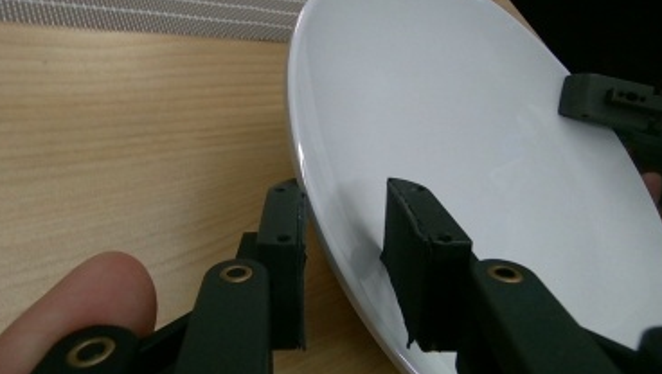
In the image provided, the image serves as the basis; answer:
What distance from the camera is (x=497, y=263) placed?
7.4cm

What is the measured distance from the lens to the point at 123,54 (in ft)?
0.531

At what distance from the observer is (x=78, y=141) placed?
13.4 centimetres

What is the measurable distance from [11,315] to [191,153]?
8.0 centimetres

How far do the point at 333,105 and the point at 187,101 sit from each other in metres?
0.070

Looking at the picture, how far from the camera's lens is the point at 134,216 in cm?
13.2

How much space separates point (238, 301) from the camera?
0.203ft

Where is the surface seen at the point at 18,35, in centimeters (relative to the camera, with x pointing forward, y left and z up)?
(14.2, 11.9, 5.8)

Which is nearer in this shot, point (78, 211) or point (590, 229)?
point (78, 211)

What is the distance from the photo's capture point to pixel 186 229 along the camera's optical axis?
14.0 cm

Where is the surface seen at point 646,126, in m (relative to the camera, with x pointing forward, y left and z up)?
(0.208, -0.161, 0.031)

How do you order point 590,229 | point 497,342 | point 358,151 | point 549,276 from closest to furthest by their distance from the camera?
point 497,342 → point 358,151 → point 549,276 → point 590,229

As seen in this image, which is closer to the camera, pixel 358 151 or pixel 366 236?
pixel 366 236

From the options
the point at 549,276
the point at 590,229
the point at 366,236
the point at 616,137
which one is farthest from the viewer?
the point at 616,137

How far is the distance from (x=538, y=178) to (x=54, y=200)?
0.674 ft

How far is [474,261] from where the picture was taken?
0.244 feet

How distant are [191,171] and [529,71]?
17.8 centimetres

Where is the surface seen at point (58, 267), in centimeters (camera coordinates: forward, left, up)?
(11.3, 8.3, -2.4)

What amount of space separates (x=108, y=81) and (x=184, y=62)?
0.037 meters

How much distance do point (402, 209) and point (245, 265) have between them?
0.038 m

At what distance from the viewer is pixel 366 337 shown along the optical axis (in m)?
0.156

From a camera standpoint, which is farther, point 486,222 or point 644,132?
point 644,132

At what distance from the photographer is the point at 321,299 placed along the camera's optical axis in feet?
0.504
